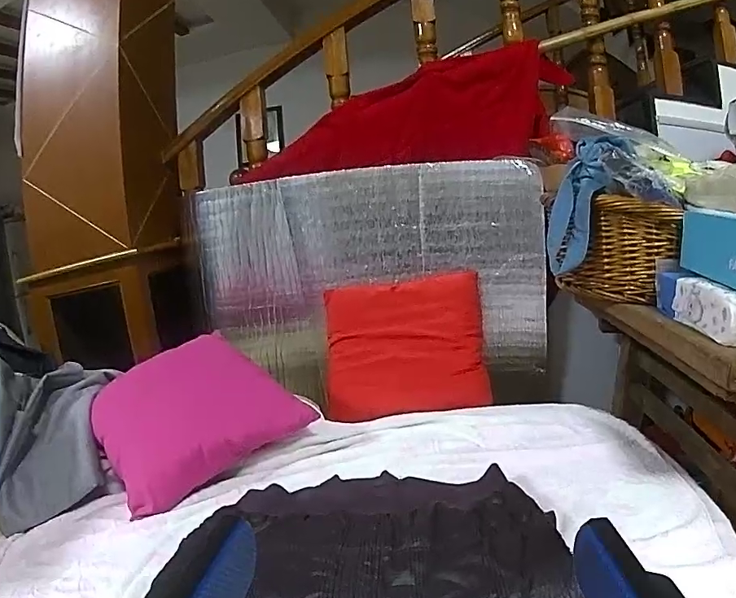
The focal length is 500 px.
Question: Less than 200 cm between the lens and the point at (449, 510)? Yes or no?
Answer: Yes

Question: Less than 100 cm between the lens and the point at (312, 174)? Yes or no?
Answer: No

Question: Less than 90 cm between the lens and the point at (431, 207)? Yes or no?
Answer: No

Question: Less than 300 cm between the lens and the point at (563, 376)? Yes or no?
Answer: Yes

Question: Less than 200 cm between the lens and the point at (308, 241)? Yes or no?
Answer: Yes

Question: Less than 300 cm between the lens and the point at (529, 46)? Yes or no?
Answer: Yes

